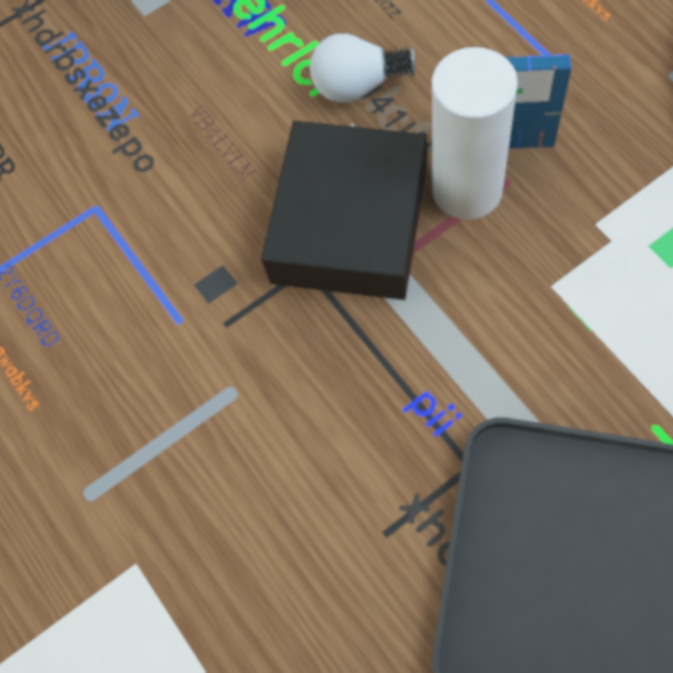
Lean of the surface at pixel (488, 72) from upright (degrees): 90
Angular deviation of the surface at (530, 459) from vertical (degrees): 90
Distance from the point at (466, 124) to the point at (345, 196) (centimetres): 7.8
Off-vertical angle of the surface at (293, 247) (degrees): 90
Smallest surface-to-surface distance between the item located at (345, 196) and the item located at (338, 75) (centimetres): 2.5
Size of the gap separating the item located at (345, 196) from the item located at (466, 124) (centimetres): 0.4
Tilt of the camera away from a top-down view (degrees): 23
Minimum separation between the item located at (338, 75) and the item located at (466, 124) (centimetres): 4.8
